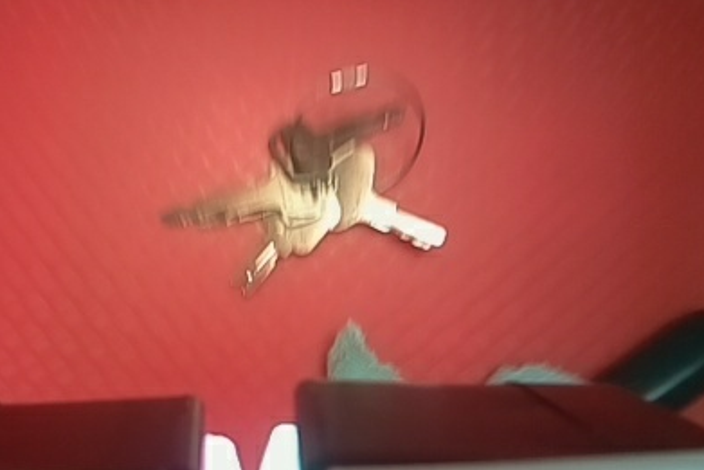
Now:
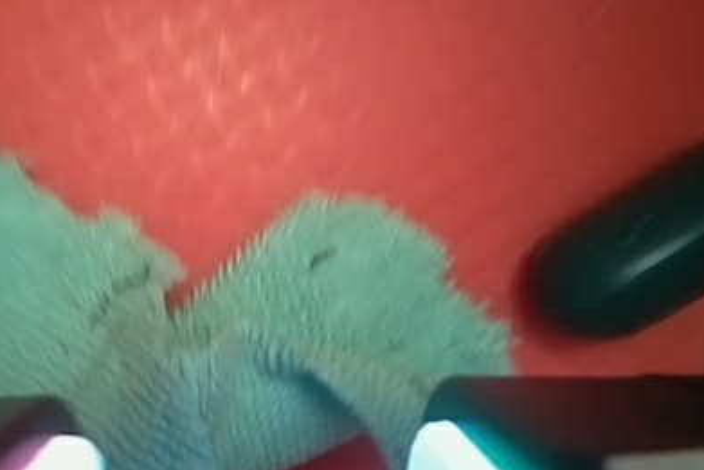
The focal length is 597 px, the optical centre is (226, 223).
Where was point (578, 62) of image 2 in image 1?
[602, 279]
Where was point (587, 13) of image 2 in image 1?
[605, 249]
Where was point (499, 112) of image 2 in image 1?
[557, 317]
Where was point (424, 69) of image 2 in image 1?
[511, 300]
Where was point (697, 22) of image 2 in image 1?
[679, 238]
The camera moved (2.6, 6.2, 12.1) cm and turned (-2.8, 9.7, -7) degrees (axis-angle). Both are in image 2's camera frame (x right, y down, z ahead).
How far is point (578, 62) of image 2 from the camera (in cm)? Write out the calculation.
Match in image 1: (602, 279)
Lens distortion: too large to triangulate
Depth by eye ≈ 12.9 cm
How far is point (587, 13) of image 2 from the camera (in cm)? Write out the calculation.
Match in image 1: (605, 249)
Lens distortion: too large to triangulate
Depth by eye ≈ 13.0 cm
